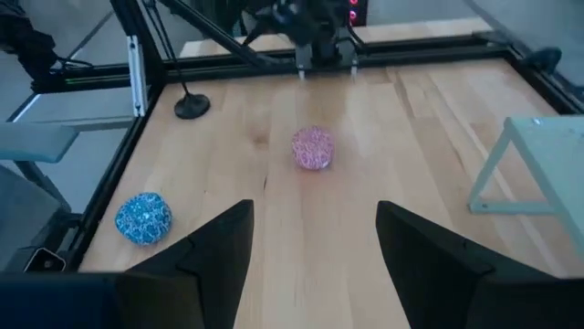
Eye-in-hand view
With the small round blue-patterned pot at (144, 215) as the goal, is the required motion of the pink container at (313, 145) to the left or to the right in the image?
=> Left
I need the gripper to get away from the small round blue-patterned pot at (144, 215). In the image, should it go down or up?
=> Up
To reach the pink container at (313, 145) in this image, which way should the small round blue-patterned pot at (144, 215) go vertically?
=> Up
